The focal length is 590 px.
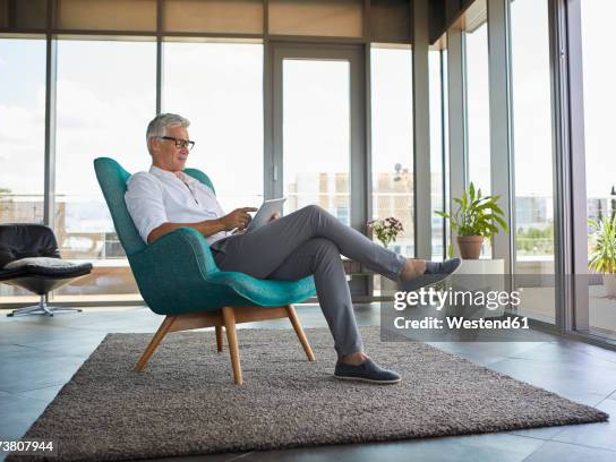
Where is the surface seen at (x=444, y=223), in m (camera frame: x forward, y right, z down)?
(5.41, 1.26, -0.07)

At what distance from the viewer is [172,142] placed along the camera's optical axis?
252cm

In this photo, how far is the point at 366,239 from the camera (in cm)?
219

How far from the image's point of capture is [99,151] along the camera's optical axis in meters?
5.38

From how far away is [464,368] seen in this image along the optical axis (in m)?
2.33

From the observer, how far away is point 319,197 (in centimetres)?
550

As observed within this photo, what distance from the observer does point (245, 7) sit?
215 inches

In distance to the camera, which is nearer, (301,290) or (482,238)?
(301,290)

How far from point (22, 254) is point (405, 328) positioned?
3.27 m

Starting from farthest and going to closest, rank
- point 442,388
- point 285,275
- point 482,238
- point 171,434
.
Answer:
point 482,238 → point 285,275 → point 442,388 → point 171,434

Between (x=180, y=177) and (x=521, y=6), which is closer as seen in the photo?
(x=180, y=177)

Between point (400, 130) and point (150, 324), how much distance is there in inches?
115

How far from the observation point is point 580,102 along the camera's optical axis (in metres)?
3.23

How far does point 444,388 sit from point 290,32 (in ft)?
14.0

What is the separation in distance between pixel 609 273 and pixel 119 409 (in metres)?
2.46

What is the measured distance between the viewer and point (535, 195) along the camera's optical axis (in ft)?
11.9

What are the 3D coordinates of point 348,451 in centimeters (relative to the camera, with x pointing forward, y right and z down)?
(143, 10, 54)

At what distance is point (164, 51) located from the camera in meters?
5.47

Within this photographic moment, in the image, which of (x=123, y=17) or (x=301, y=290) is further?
(x=123, y=17)

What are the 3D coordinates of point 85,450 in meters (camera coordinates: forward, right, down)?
(1.40, -0.53, 0.52)

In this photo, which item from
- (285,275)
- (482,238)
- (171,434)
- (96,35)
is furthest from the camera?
(96,35)

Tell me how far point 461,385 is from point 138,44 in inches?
181

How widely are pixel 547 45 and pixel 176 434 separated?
3.10 meters
